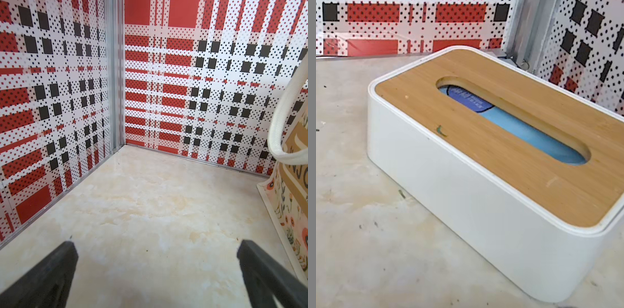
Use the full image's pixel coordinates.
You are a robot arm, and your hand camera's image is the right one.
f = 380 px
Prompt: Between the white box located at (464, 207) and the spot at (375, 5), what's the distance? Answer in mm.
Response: 312

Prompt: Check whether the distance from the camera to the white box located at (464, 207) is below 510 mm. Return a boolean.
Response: True

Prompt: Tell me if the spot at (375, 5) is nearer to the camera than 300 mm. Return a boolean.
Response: False

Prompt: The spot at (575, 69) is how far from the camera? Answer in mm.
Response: 486

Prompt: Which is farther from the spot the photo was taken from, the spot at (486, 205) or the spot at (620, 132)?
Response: spot at (620, 132)

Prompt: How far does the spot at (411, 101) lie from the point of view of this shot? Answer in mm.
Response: 272

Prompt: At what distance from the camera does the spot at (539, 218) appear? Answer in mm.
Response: 217

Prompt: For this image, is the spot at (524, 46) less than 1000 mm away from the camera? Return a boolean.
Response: True

